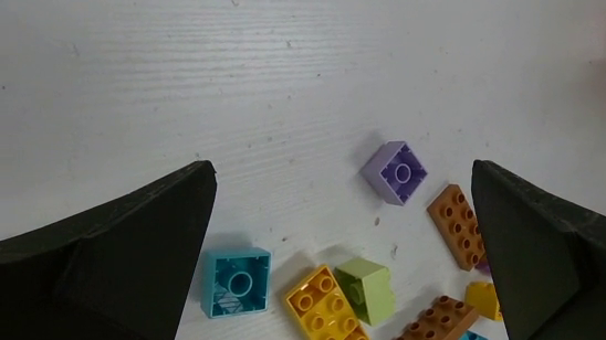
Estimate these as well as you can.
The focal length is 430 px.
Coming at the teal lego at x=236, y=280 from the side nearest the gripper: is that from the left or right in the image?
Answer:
right
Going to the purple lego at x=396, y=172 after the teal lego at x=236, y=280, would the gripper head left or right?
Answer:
right
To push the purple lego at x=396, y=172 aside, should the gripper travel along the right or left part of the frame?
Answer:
right
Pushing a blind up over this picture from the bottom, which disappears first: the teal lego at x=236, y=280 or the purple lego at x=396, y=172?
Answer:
the teal lego
